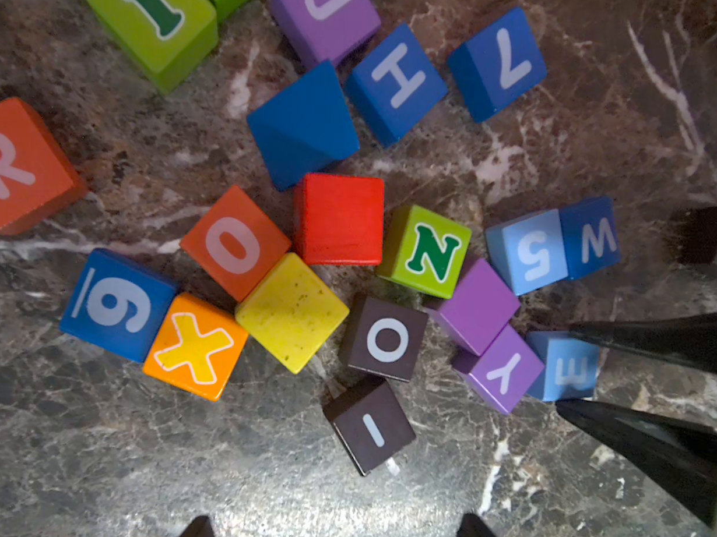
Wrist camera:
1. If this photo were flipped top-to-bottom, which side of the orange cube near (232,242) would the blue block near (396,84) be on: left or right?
right
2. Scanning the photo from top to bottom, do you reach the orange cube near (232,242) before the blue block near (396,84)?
no
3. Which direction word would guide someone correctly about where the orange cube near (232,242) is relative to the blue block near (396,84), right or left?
left
